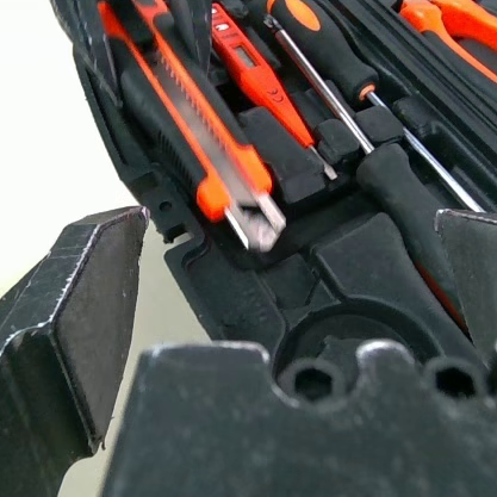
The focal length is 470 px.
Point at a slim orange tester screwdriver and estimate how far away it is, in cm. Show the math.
Position in the image: (247, 64)
Edges: (255, 104), (282, 86)
Apparent size = √((282 - 255)² + (104 - 86)²) = 32 px
True size ≈ 1.5 cm
Depth = focal length × true size / apparent size = 470 × 1.5 / 32 = 22.0 cm
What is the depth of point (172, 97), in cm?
19.6
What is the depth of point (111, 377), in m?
0.075
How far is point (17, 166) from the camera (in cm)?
21.6
